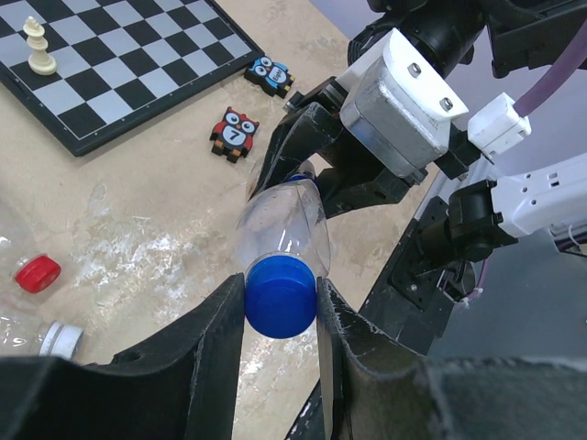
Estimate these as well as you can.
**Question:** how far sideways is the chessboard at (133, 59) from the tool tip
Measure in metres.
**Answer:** The sideways correction needed to align the end effector with the chessboard is 0.198 m to the left.

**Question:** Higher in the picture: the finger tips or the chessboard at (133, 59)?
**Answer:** In the picture, the chessboard at (133, 59) appears higher than the finger tips.

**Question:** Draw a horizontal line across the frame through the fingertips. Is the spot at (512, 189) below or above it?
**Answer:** The spot at (512, 189) appears above the fingertips in the frame.

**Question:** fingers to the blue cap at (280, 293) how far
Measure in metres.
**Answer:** The straight-line distance between the gripper tips and the blue cap at (280, 293) is 0.011 m.

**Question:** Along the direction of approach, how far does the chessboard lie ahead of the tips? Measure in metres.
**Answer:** To be level with the chessboard, the gripper must still advance 0.370 m.

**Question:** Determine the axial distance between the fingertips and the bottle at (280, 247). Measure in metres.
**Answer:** Only counting the approach direction, the bottle at (280, 247) is forward of the fingertip plane by 0.019 m.

